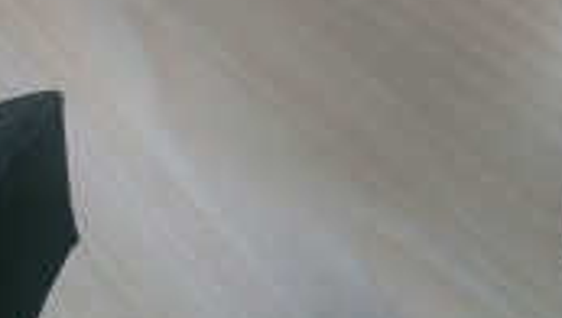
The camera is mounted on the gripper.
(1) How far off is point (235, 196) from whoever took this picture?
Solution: 16.5 centimeters
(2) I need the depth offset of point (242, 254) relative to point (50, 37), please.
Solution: -2.6 centimeters
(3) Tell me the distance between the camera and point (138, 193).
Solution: 16.5 centimeters
